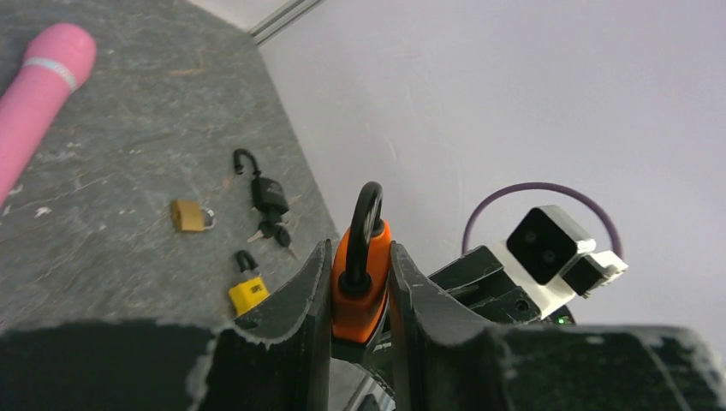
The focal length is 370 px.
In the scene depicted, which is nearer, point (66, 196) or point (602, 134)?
point (66, 196)

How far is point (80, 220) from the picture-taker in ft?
1.055

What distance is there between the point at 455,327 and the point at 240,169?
20.76 inches

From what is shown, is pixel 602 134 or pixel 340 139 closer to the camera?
pixel 602 134

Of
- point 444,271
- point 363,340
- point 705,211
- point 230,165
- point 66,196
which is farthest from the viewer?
point 705,211

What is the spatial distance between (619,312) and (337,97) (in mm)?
682

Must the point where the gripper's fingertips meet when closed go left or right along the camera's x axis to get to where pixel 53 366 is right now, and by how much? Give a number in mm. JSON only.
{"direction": "left", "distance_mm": 25}

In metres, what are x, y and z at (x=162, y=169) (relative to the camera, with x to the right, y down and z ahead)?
(-0.239, -0.043, 0.426)

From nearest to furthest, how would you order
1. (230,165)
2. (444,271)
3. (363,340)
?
(363,340) < (444,271) < (230,165)

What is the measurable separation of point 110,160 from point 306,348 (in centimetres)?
39.7

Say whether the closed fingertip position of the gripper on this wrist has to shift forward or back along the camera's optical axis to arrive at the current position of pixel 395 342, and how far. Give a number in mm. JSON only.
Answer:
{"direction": "back", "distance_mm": 26}

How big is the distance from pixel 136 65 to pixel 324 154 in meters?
0.404

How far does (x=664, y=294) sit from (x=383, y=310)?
72.6 centimetres

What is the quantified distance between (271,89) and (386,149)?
0.873ft

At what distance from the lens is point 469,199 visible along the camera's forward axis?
2.378ft

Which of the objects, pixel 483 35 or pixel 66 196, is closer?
pixel 66 196

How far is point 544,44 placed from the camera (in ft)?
2.151

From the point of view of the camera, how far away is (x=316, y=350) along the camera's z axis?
85 mm

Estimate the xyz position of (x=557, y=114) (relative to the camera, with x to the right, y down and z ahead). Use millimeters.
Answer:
(338, -167, 661)

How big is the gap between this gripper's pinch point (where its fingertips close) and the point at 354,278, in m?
0.024

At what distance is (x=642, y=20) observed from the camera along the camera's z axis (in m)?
0.606

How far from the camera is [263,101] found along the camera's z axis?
710 millimetres

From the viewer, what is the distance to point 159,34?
0.517 meters

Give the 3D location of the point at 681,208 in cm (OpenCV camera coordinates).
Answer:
(52.6, 0.2, 61.9)

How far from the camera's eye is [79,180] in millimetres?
336

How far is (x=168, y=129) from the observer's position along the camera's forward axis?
45.9 cm

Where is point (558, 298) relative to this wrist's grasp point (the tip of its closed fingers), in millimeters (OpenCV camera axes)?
(129, 43, 98)
